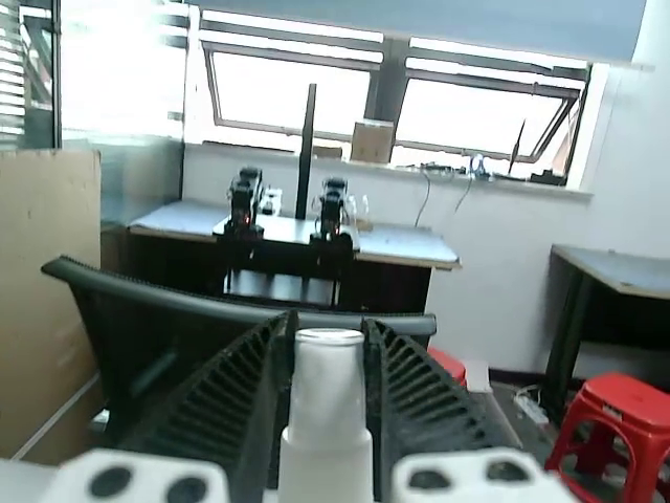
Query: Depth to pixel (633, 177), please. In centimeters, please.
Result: 205.1 cm
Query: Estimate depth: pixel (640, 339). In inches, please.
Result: 81.6 in
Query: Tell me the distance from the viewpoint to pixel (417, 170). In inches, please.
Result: 82.3 in
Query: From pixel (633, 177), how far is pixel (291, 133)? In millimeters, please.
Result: 1504 mm
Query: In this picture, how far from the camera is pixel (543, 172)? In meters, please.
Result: 2.112 m
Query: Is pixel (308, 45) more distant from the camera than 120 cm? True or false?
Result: true
